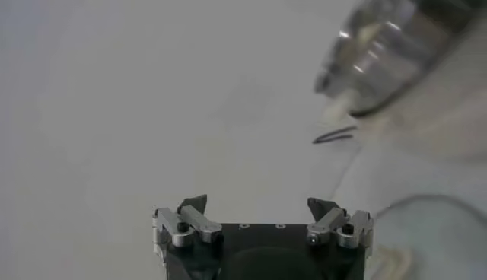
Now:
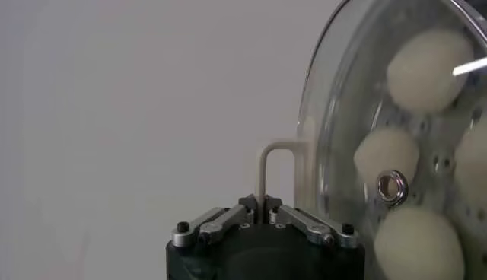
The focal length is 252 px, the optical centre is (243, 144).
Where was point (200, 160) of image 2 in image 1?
[240, 47]
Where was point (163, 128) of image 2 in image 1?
[223, 14]
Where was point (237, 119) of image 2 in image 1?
[279, 28]
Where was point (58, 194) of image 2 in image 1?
[133, 30]
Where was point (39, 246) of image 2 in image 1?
[107, 60]
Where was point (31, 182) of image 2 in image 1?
[117, 15]
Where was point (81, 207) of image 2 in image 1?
[145, 45]
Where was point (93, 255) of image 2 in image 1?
[141, 81]
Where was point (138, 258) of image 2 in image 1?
[171, 96]
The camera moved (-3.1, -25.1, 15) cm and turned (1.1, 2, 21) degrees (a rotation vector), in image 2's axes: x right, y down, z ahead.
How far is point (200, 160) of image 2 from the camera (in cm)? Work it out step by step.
Match in image 1: (240, 47)
Lens distortion: small
Corrected for the turn = (240, 47) rotated by (-1.1, -2, -21) degrees = (198, 61)
Shift in y = 61 - 160 = -99 px
Pixels from centre = 61 - 144 = -83 px
Depth = (focal length * move down - pixels from centre * move ahead) / shift = (252 * (-25.1) - (-83) * 15) / (-99) = (-6325.2 - (-1245)) / (-99) = -5080.2 / (-99) = 51.3 cm
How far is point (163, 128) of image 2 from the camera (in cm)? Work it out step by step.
Match in image 1: (223, 14)
Lens distortion: small
Corrected for the turn = (223, 14) rotated by (-1.1, -2, -21) degrees = (170, 36)
Shift in y = 36 - 128 = -92 px
Pixels from centre = 36 - 144 = -108 px
Depth = (focal length * move down - pixels from centre * move ahead) / shift = (252 * (-25.1) - (-108) * 15) / (-92) = (-6325.2 - (-1620)) / (-92) = -4705.2 / (-92) = 51.1 cm
